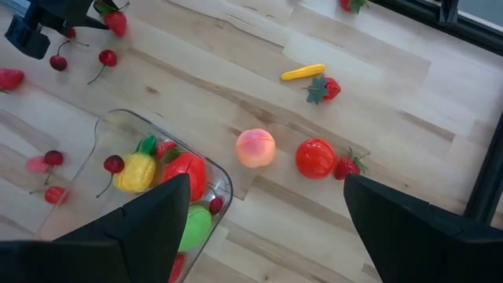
Sweeping your gaze from the left side of the picture, which of the red cherry at <55, 192> or the strawberry at <350, 165> would you notice later?
(A) the strawberry (B) the red cherry
(A)
As a diptych made by cutting this image in two, which panel shows the strawberry at <350, 165>, left or right?
(A) left (B) right
(B)
Using column numbers that increase to the right, is the column of the red tomato at <315, 154> the bigger number compared with the red cherry at <55, 192>?
(A) no (B) yes
(B)
Which side of the red tomato at <315, 154> do I put my fingers on to slide it farther from the gripper, left or right, in the camera view?
(A) left (B) right
(A)
